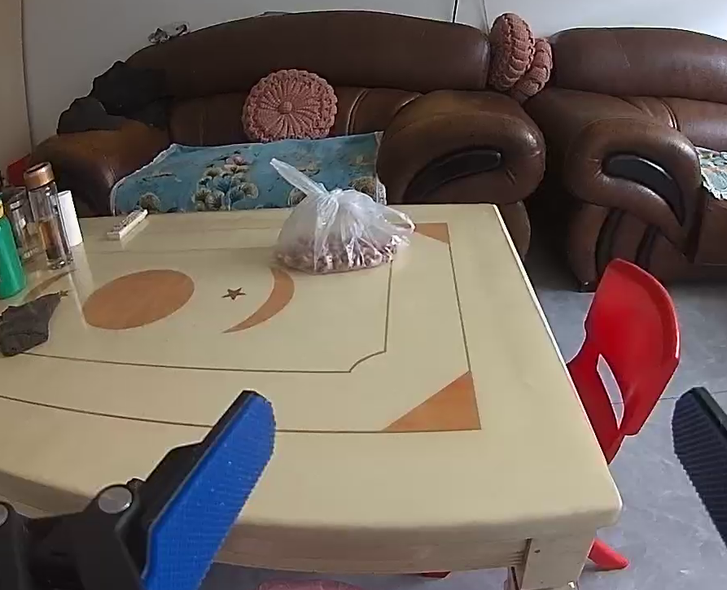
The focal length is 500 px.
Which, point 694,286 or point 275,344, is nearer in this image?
point 275,344

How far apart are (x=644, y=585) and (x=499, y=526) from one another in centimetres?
55.7

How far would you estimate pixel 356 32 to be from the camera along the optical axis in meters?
1.83

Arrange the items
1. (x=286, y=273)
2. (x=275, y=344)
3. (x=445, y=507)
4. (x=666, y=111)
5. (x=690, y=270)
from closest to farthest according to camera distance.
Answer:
(x=445, y=507) < (x=275, y=344) < (x=286, y=273) < (x=690, y=270) < (x=666, y=111)

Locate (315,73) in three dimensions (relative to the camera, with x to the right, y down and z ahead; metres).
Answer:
(-0.217, -0.851, 1.822)

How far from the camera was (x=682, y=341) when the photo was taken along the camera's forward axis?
4.157 ft

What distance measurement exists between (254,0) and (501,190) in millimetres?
1521

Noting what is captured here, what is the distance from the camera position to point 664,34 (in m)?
1.69

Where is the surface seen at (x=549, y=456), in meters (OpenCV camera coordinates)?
(0.173, 0.161, 0.443)

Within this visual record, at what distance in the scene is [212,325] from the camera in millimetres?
697

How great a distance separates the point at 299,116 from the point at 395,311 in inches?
51.45

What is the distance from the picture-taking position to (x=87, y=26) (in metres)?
2.11

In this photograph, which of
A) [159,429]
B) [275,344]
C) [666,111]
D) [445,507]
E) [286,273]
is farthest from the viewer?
[666,111]

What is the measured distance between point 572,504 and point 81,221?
123.6 centimetres

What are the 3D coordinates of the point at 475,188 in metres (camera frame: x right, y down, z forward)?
(0.319, -0.309, 1.400)

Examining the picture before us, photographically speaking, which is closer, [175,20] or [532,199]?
[532,199]

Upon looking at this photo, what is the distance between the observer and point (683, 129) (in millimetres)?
1649

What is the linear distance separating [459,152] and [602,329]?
77.8 cm

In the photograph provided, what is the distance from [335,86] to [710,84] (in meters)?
1.64

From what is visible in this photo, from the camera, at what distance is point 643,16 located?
5.830ft

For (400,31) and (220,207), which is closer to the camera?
(220,207)

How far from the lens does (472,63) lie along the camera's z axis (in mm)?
1803

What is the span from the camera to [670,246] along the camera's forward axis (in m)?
1.44
